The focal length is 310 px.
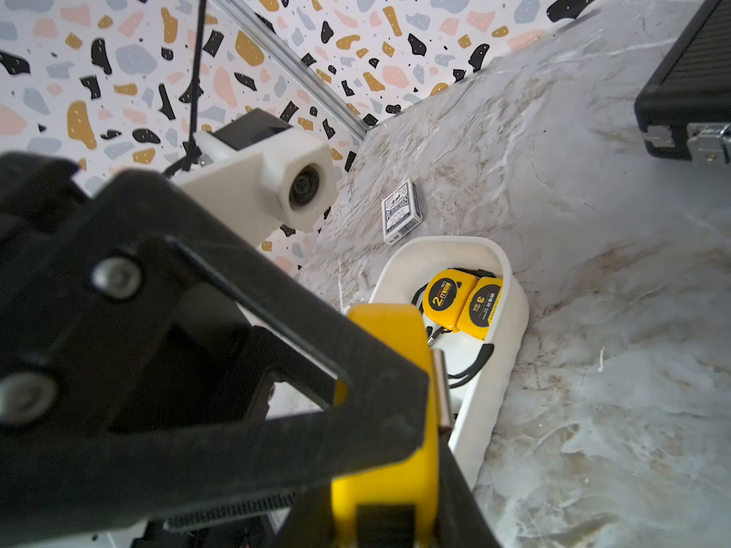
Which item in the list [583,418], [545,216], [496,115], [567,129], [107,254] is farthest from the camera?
[496,115]

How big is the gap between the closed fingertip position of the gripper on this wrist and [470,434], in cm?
15.2

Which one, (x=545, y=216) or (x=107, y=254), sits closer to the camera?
(x=107, y=254)

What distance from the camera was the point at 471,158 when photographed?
43.2 centimetres

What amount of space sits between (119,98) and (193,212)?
0.750 m

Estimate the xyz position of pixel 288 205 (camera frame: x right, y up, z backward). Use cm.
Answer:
(-3.4, 2.8, -13.8)

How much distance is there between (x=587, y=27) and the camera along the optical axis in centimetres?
36.6

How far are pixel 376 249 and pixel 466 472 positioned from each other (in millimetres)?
349

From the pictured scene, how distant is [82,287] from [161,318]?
14 mm

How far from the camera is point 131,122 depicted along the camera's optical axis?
622 mm

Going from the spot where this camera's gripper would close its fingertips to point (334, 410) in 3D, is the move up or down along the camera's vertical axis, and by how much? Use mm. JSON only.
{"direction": "up", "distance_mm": 27}

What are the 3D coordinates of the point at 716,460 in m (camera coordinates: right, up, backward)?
(0.193, -0.095, -0.157)

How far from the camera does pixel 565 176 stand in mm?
302

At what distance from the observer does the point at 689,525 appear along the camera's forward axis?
0.156 metres

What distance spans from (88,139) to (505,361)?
2.540ft

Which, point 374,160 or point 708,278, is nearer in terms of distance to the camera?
point 708,278

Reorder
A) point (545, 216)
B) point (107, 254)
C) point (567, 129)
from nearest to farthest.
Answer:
point (107, 254), point (545, 216), point (567, 129)

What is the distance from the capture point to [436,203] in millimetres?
449

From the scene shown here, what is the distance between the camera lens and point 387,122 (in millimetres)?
732

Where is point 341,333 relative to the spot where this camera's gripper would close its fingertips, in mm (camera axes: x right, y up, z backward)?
(-11, 39, 33)

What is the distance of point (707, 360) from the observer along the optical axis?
17.4 centimetres

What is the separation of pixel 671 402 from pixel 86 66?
89.8 centimetres

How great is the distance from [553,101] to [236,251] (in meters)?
0.431

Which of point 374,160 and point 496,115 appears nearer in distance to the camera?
point 496,115

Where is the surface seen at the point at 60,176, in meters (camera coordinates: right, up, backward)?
(-0.065, 0.019, -0.070)

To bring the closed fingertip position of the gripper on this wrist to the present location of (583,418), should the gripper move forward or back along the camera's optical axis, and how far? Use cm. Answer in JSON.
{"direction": "forward", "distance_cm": 11.5}

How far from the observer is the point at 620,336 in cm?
21.3
